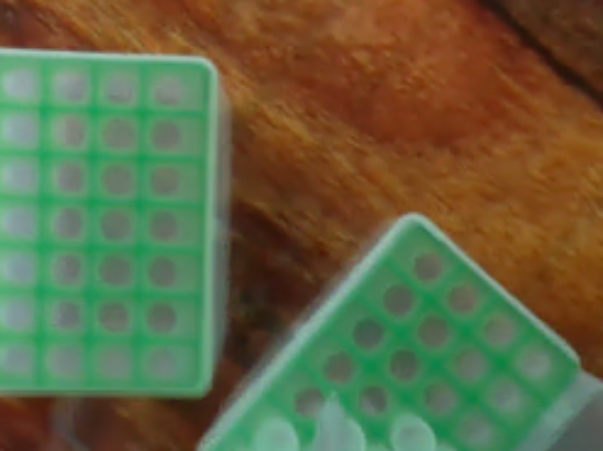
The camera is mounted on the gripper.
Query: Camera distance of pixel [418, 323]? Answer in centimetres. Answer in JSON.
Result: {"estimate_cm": 40.8}
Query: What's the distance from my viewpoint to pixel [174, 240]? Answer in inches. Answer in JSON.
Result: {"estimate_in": 16.1}
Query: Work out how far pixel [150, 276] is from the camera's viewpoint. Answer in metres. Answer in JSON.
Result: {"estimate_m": 0.409}
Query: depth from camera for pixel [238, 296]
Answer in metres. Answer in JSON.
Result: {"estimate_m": 0.541}
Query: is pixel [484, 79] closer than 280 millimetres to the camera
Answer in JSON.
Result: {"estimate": false}
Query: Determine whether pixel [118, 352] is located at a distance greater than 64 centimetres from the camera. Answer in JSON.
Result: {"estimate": false}
